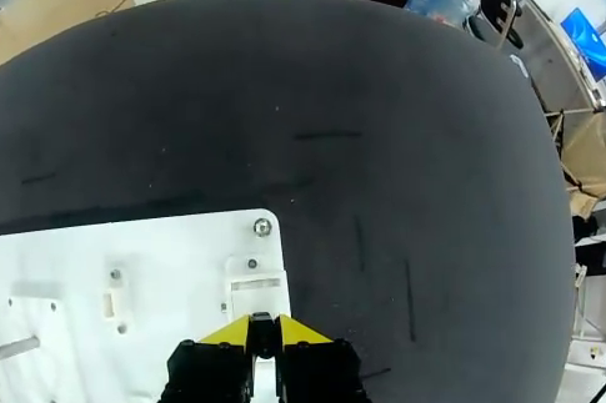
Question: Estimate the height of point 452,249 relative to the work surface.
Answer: 0 mm

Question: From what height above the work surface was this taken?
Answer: 142 mm

